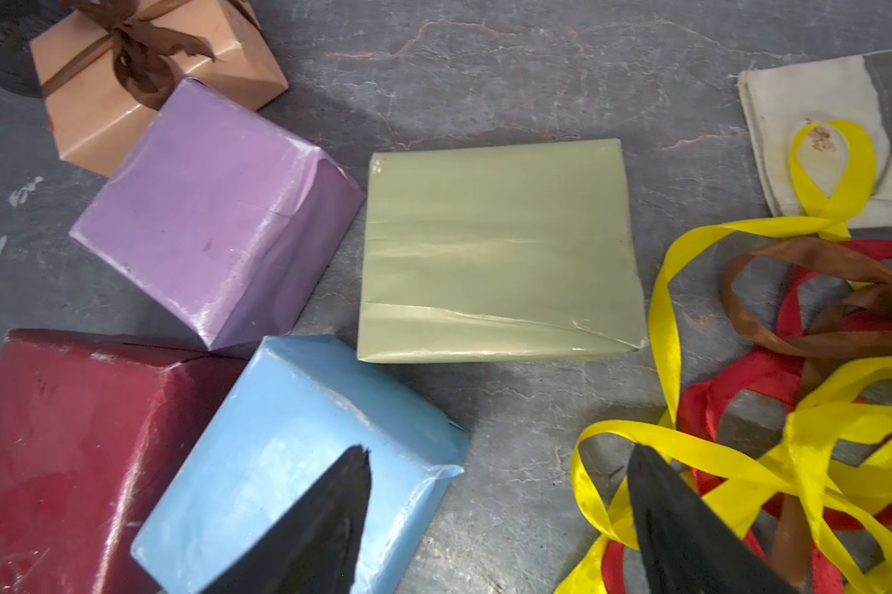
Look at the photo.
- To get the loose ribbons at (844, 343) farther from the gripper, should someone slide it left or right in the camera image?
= right
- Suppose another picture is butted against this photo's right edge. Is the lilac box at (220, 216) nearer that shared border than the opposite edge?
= no
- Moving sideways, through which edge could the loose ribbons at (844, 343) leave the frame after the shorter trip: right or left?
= right
